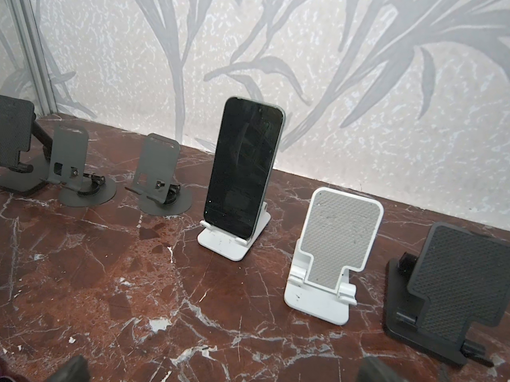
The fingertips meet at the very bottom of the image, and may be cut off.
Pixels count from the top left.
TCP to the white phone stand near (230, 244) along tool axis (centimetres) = 23.3
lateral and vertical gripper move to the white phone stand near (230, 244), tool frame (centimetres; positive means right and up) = (0.9, -10.0)
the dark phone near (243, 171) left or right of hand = right
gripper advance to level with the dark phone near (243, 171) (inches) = 9.4
